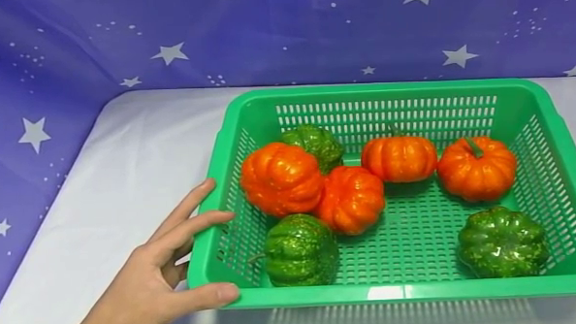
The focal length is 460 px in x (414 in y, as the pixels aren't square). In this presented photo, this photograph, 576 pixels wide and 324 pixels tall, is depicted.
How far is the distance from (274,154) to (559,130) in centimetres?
28.0

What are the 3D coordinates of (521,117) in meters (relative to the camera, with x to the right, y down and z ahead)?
(0.255, -0.054, 0.465)

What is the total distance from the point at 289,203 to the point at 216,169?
78mm

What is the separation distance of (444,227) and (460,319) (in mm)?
106

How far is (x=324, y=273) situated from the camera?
0.41m

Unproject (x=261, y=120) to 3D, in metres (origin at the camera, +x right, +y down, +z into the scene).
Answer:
(-0.028, -0.052, 0.519)

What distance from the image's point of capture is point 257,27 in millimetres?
599

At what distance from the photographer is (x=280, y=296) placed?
0.36 m

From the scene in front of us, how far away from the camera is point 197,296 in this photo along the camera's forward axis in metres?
0.35

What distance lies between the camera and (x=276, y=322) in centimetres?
44.9

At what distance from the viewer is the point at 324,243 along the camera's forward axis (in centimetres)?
42.0

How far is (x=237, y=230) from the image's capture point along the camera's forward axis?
1.459 feet

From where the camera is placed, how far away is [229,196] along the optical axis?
1.479ft

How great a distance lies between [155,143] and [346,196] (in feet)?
0.99

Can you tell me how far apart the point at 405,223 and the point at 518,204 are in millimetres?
125

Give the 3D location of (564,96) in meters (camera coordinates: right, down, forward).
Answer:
(0.385, -0.102, 0.583)

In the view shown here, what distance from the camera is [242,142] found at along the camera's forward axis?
1.638 ft

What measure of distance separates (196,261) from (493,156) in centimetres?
31.5
